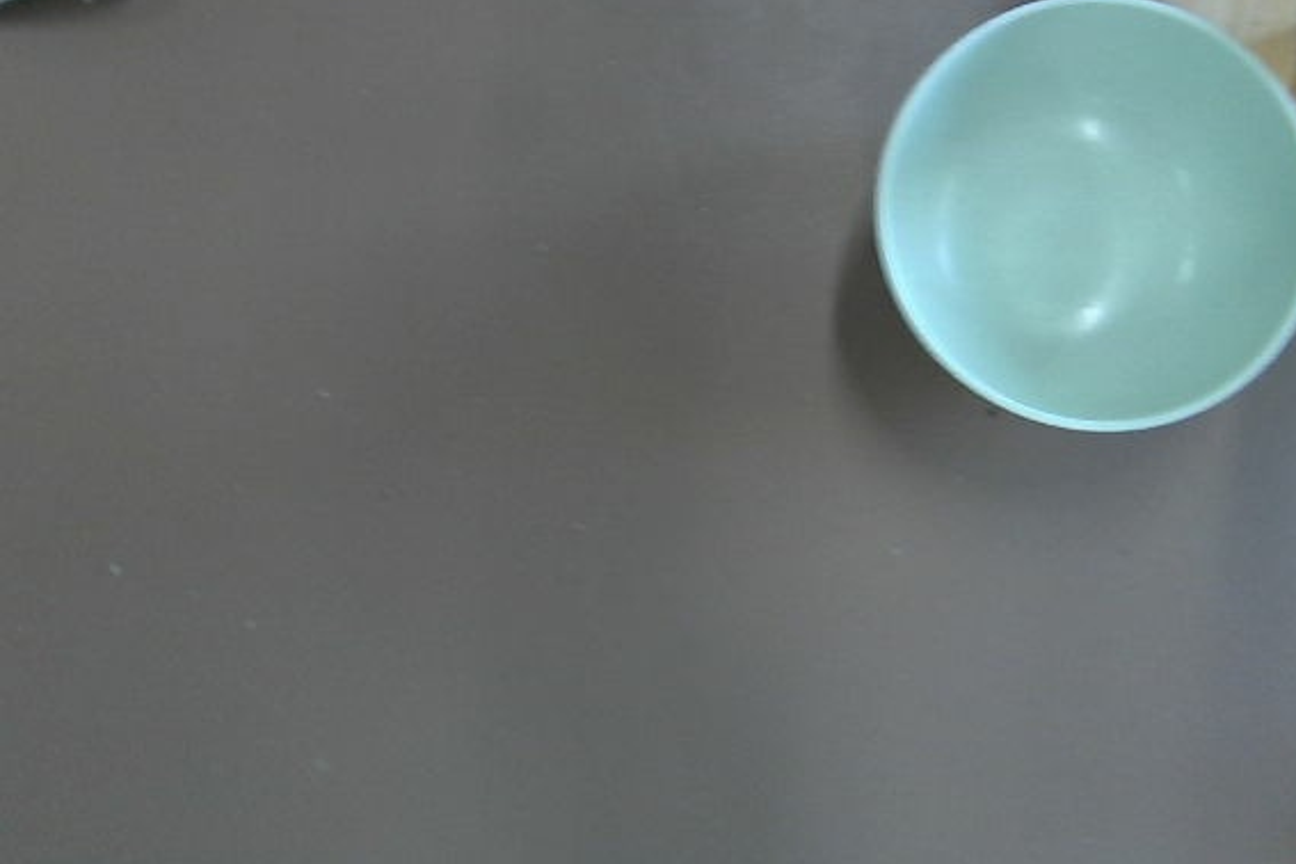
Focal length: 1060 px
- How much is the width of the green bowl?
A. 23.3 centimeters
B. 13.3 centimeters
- B. 13.3 centimeters
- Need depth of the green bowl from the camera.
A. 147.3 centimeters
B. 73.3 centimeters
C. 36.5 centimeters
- C. 36.5 centimeters
